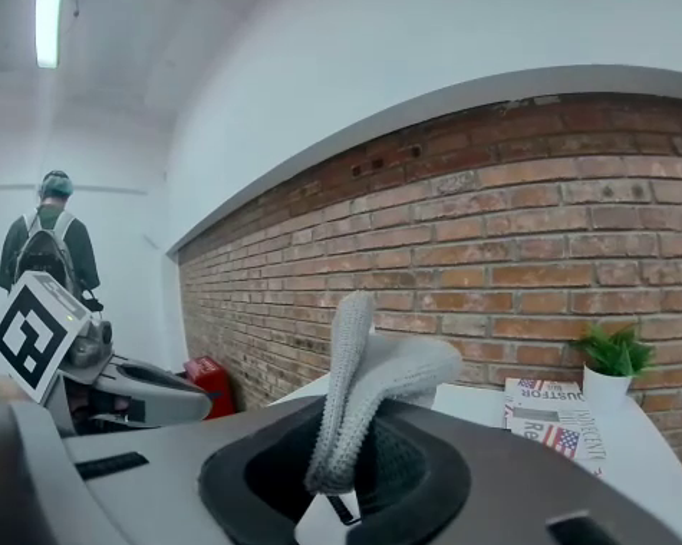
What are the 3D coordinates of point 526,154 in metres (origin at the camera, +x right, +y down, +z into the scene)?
(0.425, -0.282, 0.382)

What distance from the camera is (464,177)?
0.476 metres

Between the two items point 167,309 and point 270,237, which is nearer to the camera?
point 270,237

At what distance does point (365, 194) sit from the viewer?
652 mm

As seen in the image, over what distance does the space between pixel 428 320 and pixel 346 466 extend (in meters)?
0.521

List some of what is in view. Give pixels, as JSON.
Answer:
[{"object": "grey cloth", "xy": [366, 354]}]

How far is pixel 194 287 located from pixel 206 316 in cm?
35.2

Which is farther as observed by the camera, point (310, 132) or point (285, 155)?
point (285, 155)

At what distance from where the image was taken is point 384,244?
614mm

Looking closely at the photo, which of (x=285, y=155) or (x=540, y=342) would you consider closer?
(x=540, y=342)

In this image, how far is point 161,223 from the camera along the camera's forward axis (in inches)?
79.28

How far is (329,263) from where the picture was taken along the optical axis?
73.9cm

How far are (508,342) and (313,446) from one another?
20.90 inches

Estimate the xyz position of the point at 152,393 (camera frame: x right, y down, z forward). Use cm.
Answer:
(-14.9, 9.3, 12.4)

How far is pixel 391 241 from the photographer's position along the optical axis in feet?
1.966

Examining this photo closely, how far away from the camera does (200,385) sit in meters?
1.036

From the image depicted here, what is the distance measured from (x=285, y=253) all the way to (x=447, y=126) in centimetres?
71.7

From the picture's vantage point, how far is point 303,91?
24.47 inches
